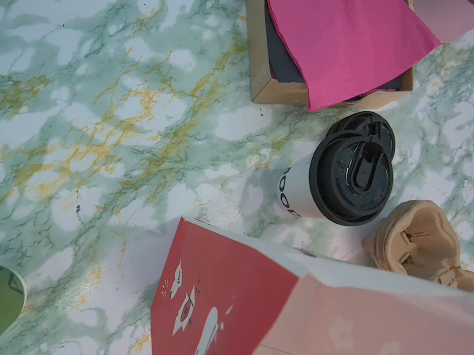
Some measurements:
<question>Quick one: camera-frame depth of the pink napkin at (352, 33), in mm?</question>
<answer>350 millimetres.</answer>
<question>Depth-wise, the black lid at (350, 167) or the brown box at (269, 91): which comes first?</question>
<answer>The black lid.</answer>
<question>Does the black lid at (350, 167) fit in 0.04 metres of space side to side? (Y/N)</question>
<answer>N.</answer>
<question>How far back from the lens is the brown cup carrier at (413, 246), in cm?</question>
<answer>39.0 centimetres.</answer>
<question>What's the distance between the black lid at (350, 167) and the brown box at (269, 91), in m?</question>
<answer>0.142 metres.</answer>
